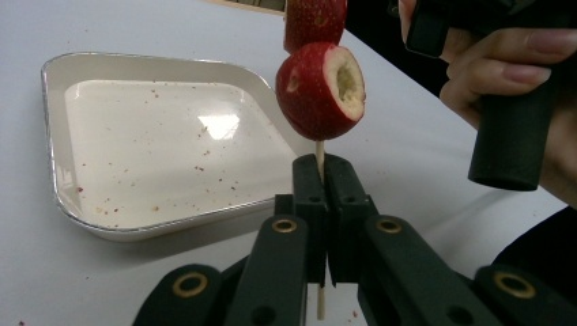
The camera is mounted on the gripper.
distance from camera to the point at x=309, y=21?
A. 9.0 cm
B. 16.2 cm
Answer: A
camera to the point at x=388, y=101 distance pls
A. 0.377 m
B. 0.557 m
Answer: A
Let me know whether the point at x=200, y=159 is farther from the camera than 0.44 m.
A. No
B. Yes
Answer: A
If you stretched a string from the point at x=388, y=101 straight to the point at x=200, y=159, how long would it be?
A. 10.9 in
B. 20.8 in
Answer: A
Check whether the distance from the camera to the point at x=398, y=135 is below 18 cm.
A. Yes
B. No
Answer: B
